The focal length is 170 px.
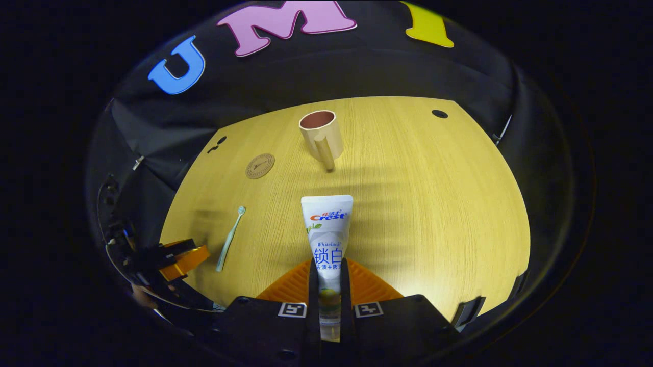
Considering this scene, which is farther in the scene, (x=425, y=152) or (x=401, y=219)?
(x=425, y=152)

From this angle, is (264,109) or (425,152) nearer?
(425,152)

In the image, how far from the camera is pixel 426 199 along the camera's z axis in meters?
0.263

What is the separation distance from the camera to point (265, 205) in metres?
0.340

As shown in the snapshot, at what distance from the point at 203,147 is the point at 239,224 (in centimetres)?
73.5

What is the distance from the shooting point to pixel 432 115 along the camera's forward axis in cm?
39.4

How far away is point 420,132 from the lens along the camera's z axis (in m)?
0.362

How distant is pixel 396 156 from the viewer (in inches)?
13.22

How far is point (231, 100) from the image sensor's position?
49.6cm

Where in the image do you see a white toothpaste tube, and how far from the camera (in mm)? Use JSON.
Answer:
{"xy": [326, 234], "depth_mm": 136}

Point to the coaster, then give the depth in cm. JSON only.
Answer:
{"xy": [260, 166], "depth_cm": 42.1}

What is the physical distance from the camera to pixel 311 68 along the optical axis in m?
0.383

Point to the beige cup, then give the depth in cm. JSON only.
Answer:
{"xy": [320, 135], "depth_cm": 28.0}

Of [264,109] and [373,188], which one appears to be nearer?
[373,188]

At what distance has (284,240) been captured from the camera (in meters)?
0.283

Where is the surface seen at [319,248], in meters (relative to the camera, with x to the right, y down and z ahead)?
(-0.007, 0.057, 0.129)

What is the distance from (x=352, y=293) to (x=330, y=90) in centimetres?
61.6

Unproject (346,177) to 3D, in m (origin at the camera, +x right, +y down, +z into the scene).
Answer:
(0.039, -0.025, 0.334)

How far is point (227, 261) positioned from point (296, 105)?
635 millimetres

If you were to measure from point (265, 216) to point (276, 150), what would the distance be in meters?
0.231

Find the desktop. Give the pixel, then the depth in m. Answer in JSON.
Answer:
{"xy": [433, 204], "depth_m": 0.254}

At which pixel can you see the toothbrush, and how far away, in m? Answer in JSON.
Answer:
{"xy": [229, 238], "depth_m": 0.302}
